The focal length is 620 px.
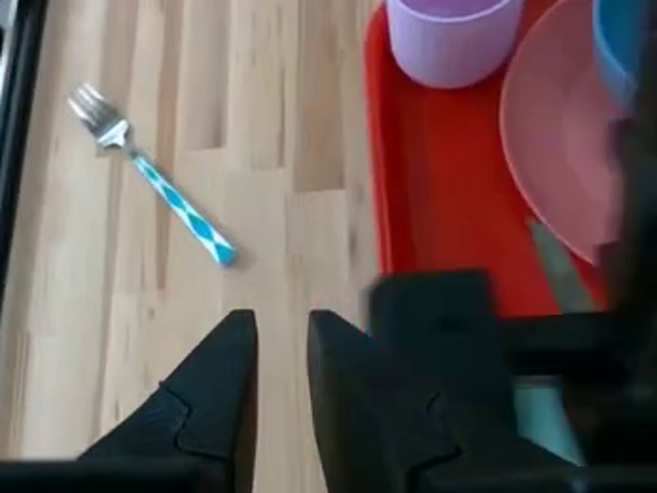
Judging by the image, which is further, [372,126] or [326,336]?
[372,126]

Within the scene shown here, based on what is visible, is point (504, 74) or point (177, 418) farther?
point (504, 74)

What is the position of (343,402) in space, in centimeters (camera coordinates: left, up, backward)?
(-0.2, -2.1, -8.3)

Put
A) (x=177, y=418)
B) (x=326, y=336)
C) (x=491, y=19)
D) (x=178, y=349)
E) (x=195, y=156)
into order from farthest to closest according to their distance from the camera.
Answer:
(x=195, y=156)
(x=178, y=349)
(x=491, y=19)
(x=326, y=336)
(x=177, y=418)

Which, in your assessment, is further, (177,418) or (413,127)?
(413,127)

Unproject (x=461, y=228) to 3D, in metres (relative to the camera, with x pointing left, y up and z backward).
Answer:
(-0.087, 0.012, -0.430)

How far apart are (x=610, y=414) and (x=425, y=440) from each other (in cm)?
13.5

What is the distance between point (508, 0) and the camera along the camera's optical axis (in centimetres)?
37.9

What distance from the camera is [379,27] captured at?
0.466 meters

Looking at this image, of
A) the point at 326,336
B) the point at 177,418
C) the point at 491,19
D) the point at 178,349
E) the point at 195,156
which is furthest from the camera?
the point at 195,156

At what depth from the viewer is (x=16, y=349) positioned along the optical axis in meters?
0.444

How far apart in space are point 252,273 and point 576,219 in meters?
0.213

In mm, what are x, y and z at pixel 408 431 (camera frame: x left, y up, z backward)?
(-8, -20, -67)

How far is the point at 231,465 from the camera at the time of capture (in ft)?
0.206

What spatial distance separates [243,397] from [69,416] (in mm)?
406

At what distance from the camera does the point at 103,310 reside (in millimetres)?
446

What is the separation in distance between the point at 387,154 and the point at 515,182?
0.281 ft

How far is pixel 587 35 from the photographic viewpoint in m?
0.450

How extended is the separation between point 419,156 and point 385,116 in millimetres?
37

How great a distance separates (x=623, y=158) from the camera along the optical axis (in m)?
0.163

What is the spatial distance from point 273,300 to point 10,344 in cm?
21.1

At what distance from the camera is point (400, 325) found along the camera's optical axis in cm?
19.0

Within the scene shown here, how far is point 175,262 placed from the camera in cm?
45.1
